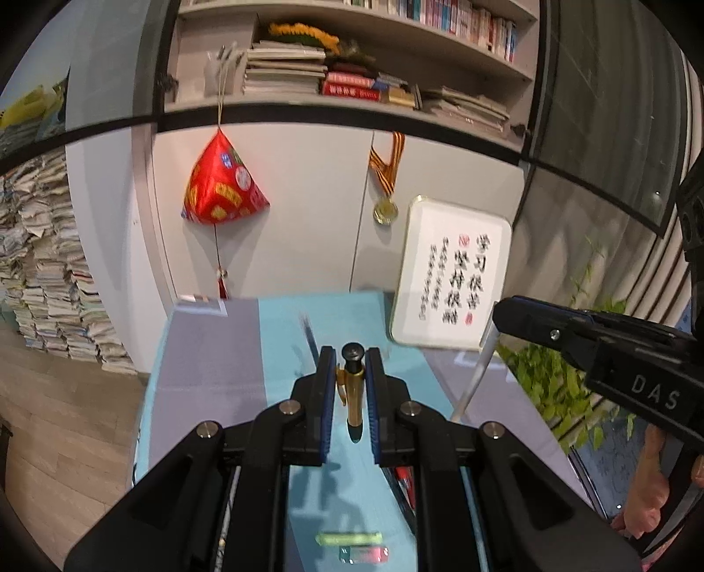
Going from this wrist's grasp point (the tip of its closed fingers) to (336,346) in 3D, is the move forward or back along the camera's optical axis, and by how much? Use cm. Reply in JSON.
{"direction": "forward", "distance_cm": 29.0}

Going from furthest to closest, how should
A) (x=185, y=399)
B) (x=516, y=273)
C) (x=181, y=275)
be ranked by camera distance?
(x=516, y=273) → (x=181, y=275) → (x=185, y=399)

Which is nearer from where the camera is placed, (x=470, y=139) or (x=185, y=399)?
(x=185, y=399)

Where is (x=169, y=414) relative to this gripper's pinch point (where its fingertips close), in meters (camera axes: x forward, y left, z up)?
(0.134, 0.242, -0.132)

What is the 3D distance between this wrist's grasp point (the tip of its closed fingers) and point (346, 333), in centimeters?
32.1

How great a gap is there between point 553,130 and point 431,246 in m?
0.702

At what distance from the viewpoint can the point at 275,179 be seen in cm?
56.0

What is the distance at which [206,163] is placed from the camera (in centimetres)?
42.1

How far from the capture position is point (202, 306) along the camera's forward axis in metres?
0.445

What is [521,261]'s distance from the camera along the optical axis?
865 millimetres

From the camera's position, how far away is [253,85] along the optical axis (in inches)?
18.29

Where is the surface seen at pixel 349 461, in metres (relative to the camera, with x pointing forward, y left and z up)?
(0.271, 0.005, -0.205)

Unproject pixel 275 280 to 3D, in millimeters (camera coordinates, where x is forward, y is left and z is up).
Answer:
(720, 215, 18)

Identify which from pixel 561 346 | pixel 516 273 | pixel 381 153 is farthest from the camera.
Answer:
pixel 516 273

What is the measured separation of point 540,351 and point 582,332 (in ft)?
1.954

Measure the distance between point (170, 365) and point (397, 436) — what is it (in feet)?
1.289

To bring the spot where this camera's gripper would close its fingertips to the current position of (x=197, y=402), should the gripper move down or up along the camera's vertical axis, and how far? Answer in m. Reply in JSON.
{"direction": "down", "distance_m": 0.119}

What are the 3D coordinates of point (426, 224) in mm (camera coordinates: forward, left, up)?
(407, -114, 100)

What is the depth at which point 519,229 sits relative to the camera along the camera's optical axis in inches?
32.97

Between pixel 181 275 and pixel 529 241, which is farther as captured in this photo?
pixel 529 241

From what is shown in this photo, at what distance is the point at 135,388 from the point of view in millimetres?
731

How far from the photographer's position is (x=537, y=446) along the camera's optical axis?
283 mm

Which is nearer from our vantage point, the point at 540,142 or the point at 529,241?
the point at 540,142

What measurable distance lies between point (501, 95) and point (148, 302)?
4.255 ft

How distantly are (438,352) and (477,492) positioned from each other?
402 millimetres

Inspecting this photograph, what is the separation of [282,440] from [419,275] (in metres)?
0.383

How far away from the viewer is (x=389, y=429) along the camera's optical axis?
0.073 metres
